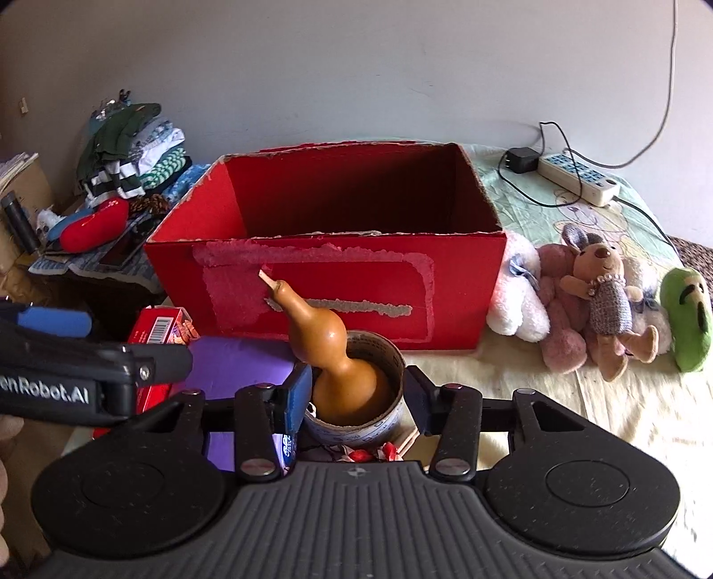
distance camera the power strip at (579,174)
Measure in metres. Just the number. 0.470
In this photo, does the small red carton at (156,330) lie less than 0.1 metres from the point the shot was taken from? no
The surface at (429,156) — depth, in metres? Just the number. 0.338
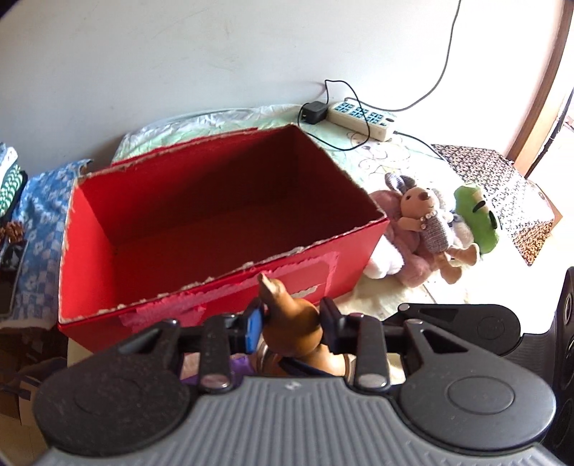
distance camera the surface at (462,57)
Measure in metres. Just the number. 0.613
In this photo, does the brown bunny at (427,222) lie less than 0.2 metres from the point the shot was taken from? no
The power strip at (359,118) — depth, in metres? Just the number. 0.578
